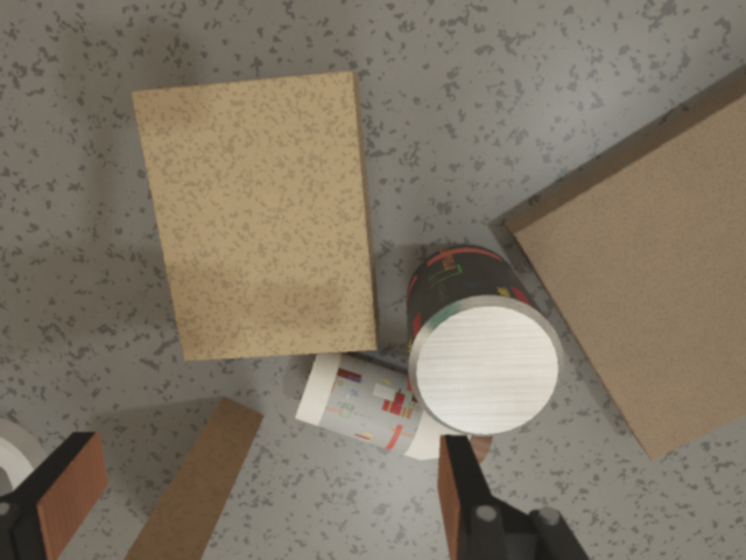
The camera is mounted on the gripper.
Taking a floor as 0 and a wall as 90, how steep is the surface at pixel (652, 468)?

0 deg

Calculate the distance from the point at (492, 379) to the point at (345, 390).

109 mm

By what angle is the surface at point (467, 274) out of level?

90 deg

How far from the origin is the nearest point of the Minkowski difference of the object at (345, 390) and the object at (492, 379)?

20 mm

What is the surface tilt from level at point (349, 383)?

46 deg

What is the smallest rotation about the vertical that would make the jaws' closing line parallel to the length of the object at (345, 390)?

19 deg

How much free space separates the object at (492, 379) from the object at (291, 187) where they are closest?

19 mm

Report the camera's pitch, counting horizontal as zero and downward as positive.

73 deg

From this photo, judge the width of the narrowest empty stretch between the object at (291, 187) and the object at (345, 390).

6 mm

